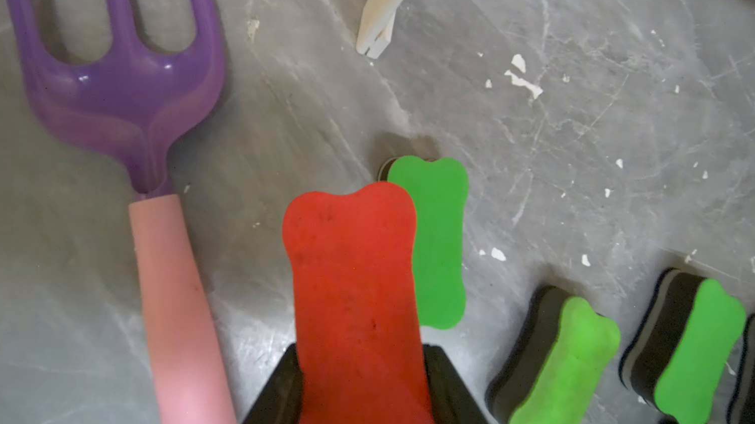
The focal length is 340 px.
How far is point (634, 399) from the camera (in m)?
0.193
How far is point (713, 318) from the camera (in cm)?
18.1
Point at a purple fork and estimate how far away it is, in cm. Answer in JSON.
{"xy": [120, 106], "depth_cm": 13.1}
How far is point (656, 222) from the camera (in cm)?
19.9
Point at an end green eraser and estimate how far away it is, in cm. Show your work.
Location: (673, 363)
Opposite edges: (657, 407), (715, 280)
Apparent size = √((715 − 657)² + (407 − 280)²) = 140 px
True size ≈ 7.1 cm
Distance from the camera = focal length × true size ÷ apparent size = 340 × 7.1 ÷ 140 = 17.2 cm
